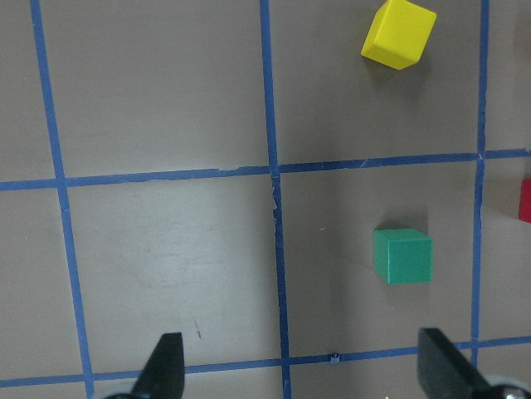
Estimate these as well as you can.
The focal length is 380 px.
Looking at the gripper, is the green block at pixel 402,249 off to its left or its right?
right

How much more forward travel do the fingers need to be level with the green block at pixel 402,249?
9.8 in

